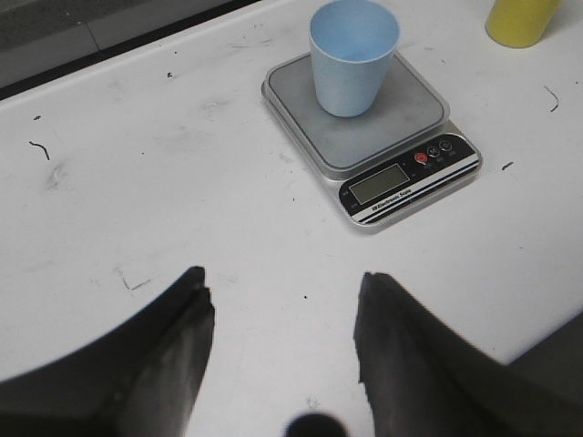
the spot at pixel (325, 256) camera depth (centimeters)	39.9
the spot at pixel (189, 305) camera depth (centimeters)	9.8
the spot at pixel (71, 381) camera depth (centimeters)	6.7
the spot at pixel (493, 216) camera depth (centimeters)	41.7
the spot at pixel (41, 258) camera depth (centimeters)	40.3
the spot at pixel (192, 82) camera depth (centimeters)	50.6
